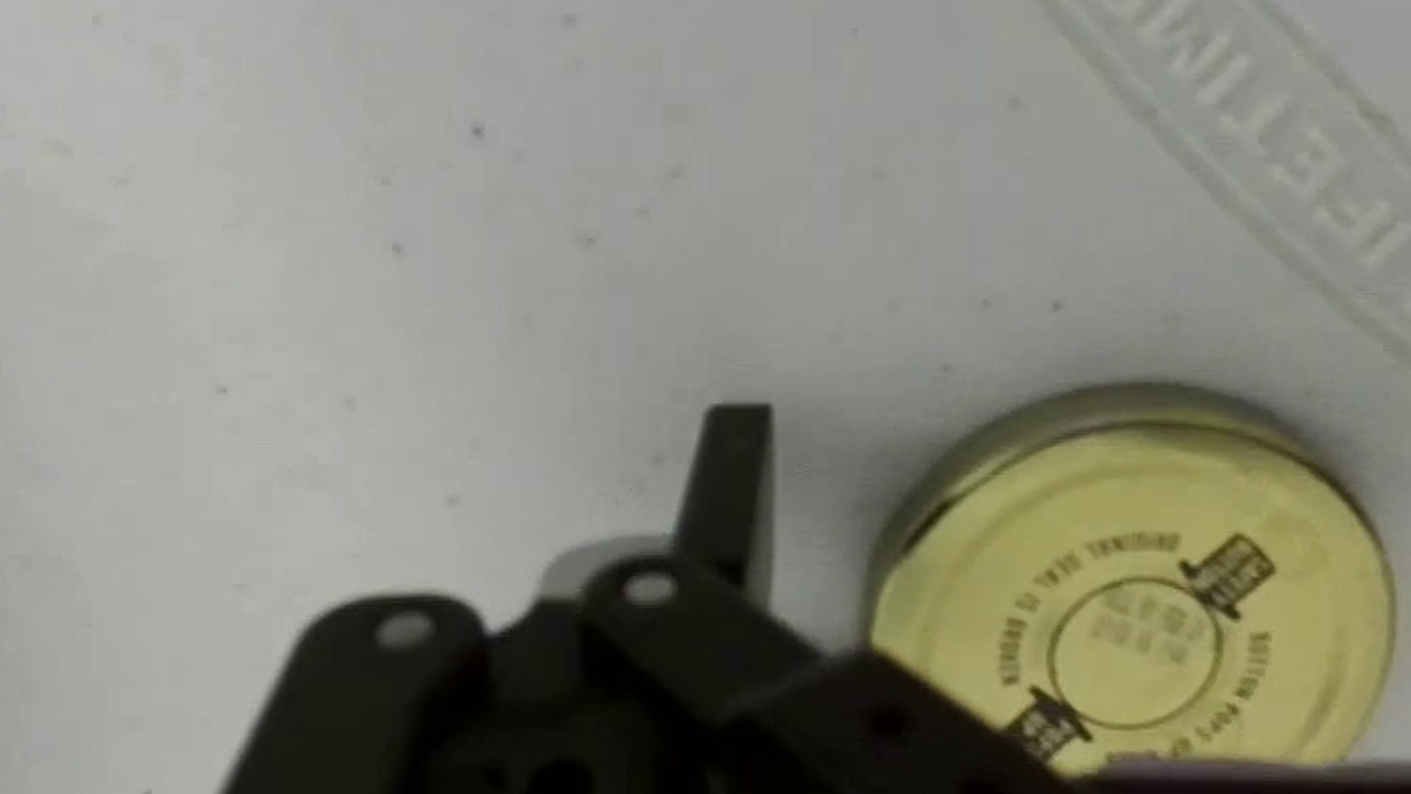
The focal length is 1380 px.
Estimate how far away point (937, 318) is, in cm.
15.9
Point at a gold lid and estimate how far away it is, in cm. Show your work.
Pixel: (1132, 595)
Opposite edges: (878, 590), (1385, 569)
Size in pixels = √((1385 − 878)² + (590 − 569)²) = 507 px
Physical size ≈ 6.2 cm
Distance from the camera = focal length × physical size / size in pixels = 1380 × 6.2 / 507 = 16.9 cm
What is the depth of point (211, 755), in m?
0.172
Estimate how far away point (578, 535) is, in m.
0.165
